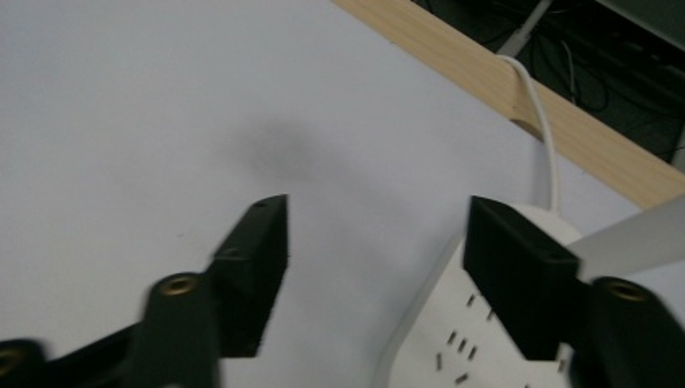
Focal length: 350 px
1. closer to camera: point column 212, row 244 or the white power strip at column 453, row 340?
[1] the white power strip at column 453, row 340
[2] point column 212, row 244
[1] the white power strip at column 453, row 340
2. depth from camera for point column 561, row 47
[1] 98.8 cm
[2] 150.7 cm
[2] 150.7 cm
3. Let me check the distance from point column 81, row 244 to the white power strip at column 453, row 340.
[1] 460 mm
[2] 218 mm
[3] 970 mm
[2] 218 mm
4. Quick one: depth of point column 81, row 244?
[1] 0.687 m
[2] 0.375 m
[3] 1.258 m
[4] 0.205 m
[4] 0.205 m
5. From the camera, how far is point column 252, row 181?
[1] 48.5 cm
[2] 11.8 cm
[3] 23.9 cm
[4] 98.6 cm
[3] 23.9 cm
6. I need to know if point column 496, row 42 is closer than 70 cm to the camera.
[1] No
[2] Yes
[1] No
